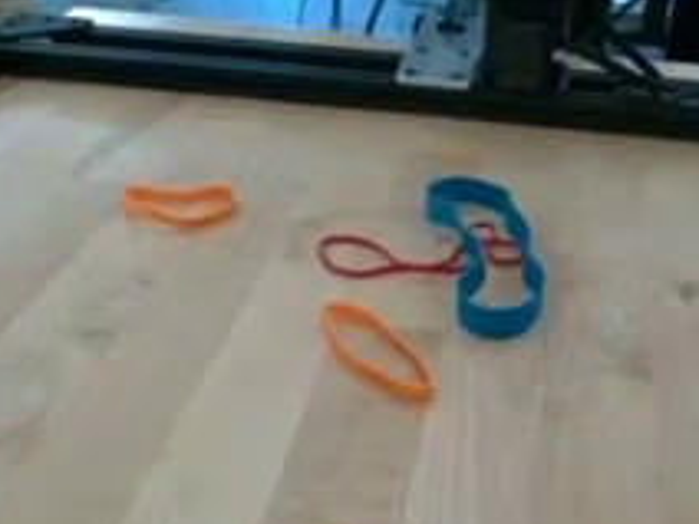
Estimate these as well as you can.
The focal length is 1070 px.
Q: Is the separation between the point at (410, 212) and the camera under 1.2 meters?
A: Yes.
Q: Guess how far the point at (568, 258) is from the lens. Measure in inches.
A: 21.4 inches.
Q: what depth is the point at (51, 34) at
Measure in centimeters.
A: 80.4 centimeters.
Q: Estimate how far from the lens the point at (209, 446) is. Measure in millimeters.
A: 398 millimeters.
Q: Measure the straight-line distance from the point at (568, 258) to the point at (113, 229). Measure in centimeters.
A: 23.2 centimeters.
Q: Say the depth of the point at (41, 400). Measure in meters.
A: 0.424 meters.
